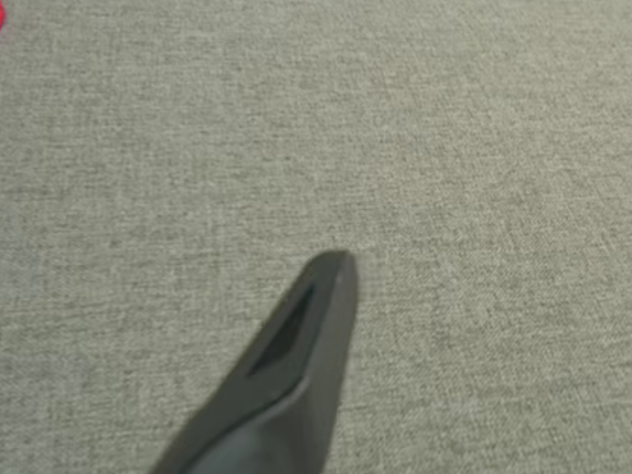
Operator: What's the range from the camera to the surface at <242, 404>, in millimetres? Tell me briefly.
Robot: Measured from the camera, the surface at <242, 404> is 82 mm away.
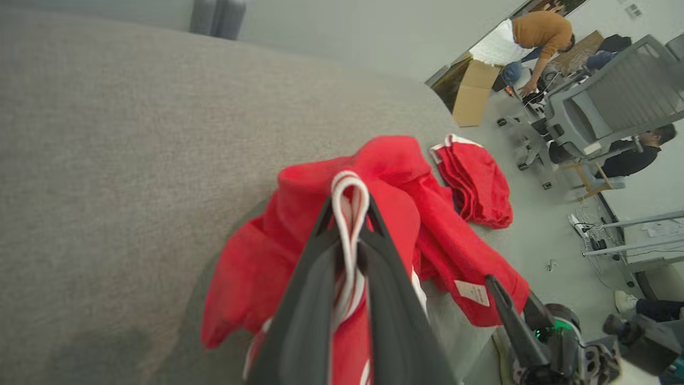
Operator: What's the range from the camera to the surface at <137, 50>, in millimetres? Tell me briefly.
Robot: Measured from the camera, the surface at <137, 50> is 166 mm away.
